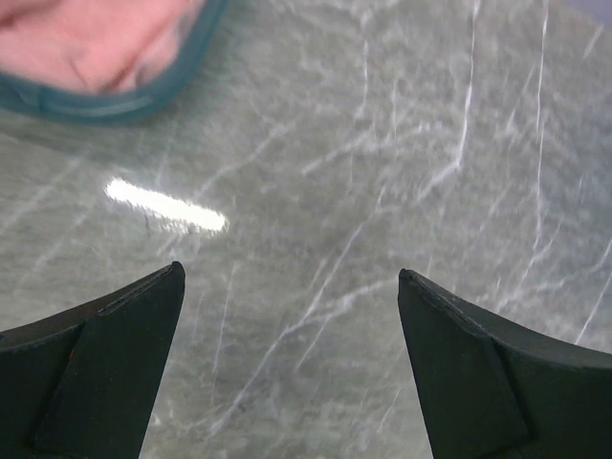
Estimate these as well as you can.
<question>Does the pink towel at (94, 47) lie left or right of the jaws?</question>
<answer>left</answer>
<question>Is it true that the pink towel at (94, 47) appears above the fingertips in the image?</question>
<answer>yes</answer>
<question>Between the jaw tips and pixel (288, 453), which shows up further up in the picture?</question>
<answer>the jaw tips</answer>
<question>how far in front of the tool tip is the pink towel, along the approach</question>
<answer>7 inches</answer>
